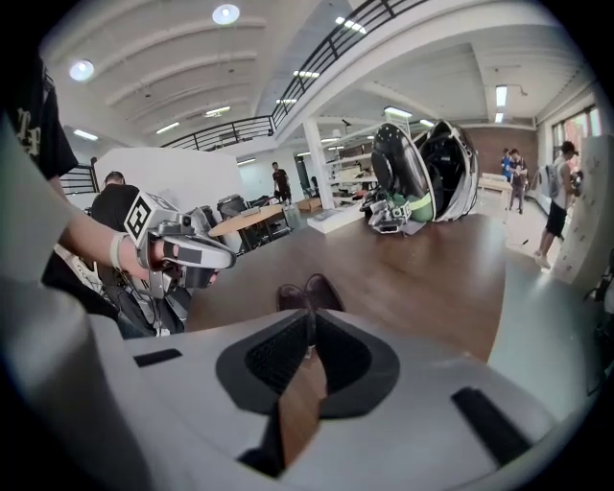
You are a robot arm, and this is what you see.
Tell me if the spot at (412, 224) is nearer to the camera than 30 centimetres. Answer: No.
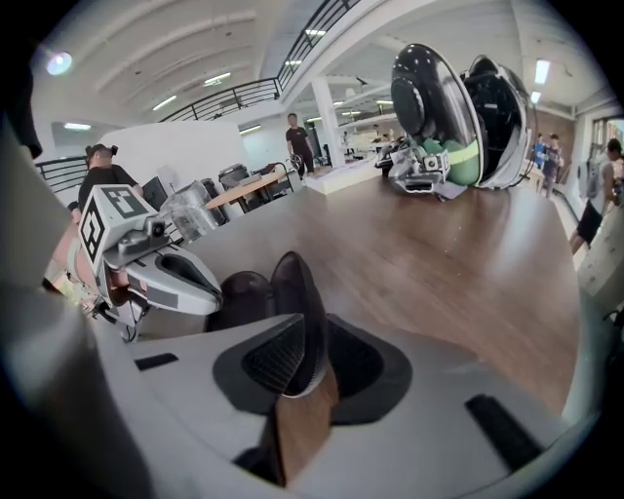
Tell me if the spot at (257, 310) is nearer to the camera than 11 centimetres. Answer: No.
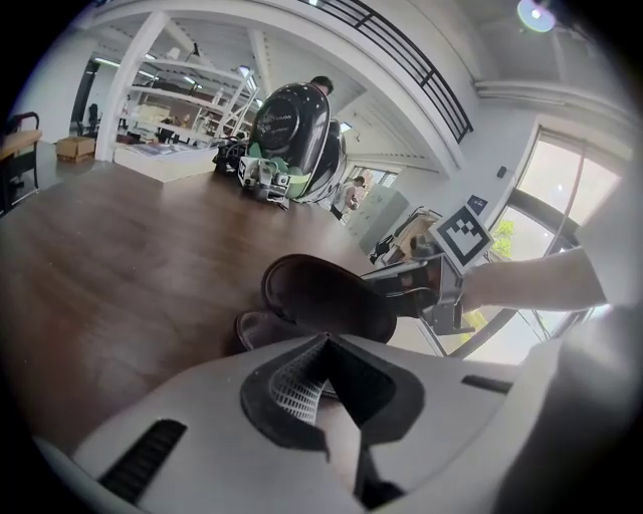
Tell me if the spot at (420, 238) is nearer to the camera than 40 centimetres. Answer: Yes.
